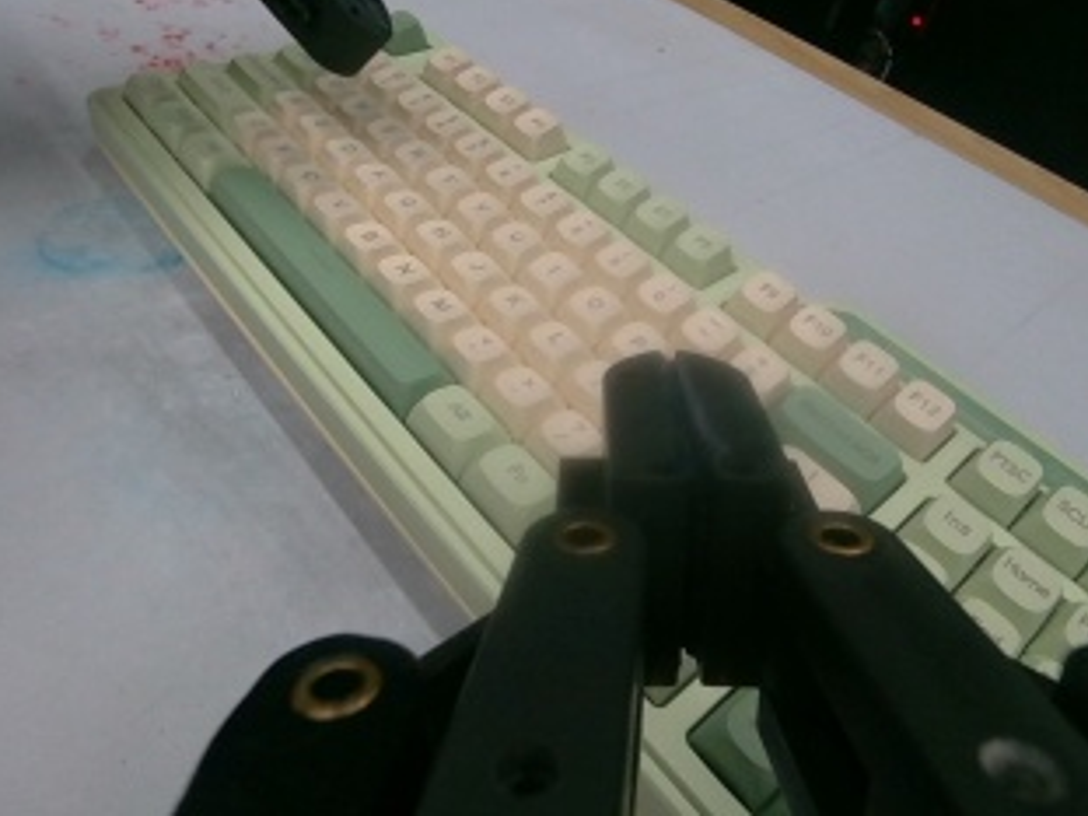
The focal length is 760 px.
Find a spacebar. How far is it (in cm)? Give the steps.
Location: (376, 337)
Edge pixels: (303, 303), (345, 266)
Span in the image = sqrt((345 - 303)^2 + (303 - 266)^2) = 56 px
Real span: about 1.6 cm
Depth = focal length * real span / span in the image = 760 * 1.6 / 56 = 21.7 cm
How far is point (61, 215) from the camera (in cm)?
25.8
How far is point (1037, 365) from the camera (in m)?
0.300
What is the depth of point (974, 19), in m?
1.644
